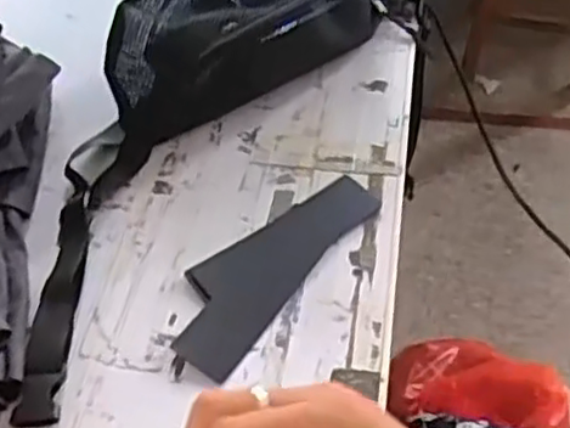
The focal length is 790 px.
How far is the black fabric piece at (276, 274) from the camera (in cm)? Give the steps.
Opposite edges: (350, 176), (182, 362)
True span: about 18.7 cm
Apparent span = sqrt((350 - 182)^2 + (362 - 176)^2) = 251 px
Depth = focal length * true span / apparent span = 790 * 18.7 / 251 = 58.9 cm
